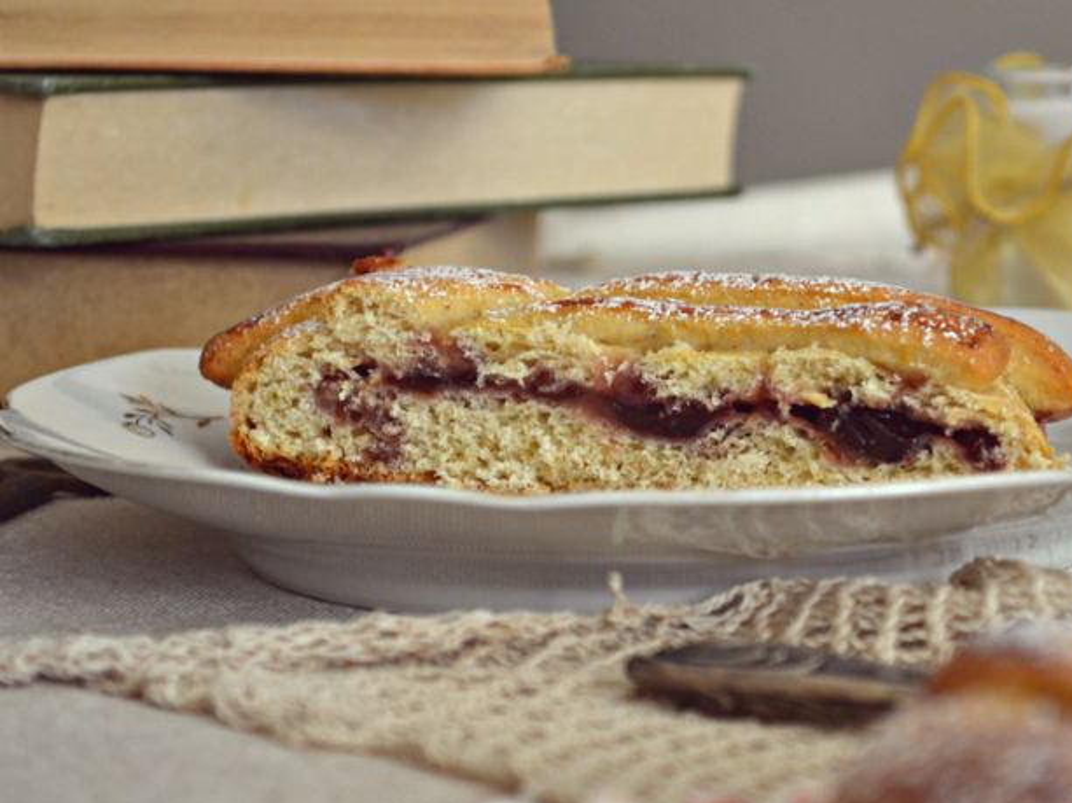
**Question:** How much distance lies between the jam filling near (640,408) and the braided pastry loaf near (635,380), point to point?
**Answer:** 5 mm

**Question:** Estimate the actual length of the jam filling near (640,408).
1. 107 mm
2. 202 mm
**Answer:** 1

**Question:** depth from camera for the jam filling near (640,408)
1. 374 mm
2. 81 mm
3. 174 mm
**Answer:** 1

